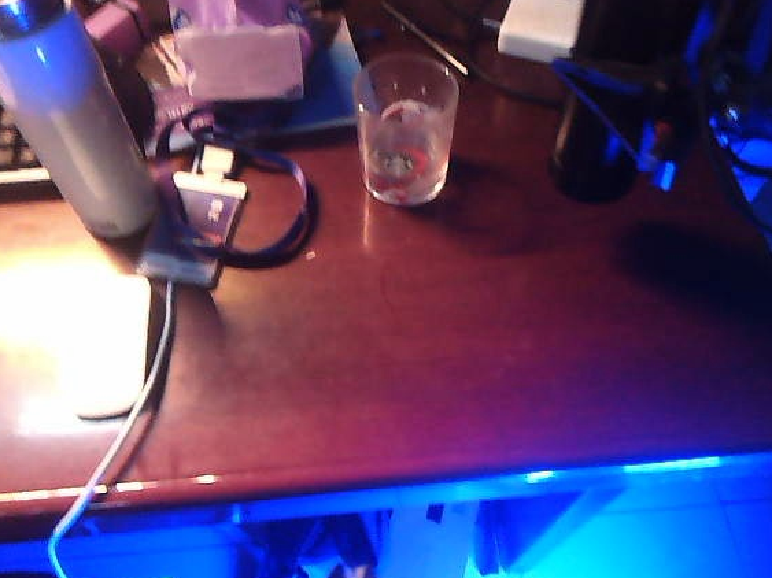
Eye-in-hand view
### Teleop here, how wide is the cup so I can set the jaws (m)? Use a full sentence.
The span of the cup from edge to edge is 0.072 metres.

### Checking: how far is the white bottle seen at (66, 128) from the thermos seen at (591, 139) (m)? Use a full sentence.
In the real scene, the white bottle and the thermos are separated by 0.341 metres, point to point.

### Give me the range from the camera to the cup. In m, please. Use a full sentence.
The picture puts the cup at a depth of 0.454 metres.

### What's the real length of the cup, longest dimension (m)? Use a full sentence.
The overall length of the cup works out to 0.118 metres.

